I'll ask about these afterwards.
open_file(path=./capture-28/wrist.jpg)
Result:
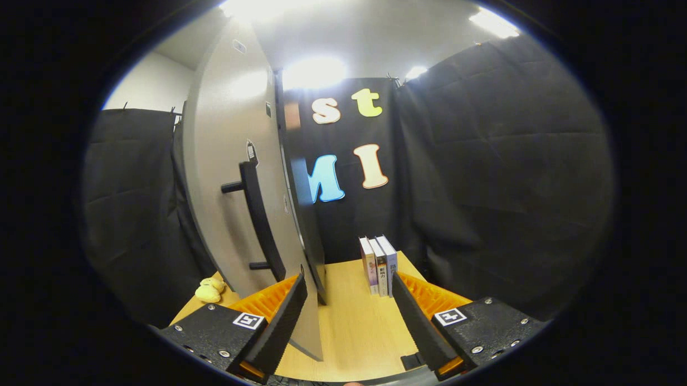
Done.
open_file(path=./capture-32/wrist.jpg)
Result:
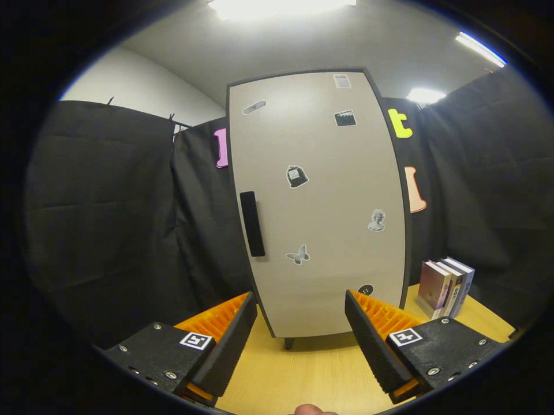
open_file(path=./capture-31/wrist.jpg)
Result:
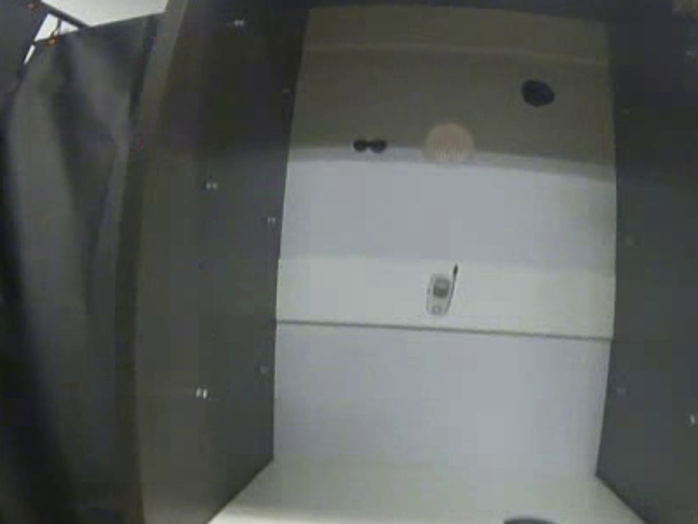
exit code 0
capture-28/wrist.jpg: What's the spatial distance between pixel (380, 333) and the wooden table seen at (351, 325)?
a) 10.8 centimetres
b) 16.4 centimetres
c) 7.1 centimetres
a
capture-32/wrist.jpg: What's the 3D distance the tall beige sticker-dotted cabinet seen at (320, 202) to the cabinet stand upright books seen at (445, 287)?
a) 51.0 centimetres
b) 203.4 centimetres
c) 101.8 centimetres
a
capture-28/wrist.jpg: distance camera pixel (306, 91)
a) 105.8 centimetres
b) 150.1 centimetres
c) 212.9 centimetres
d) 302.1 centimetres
a
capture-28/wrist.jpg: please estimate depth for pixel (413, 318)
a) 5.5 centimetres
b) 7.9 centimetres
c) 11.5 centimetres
b
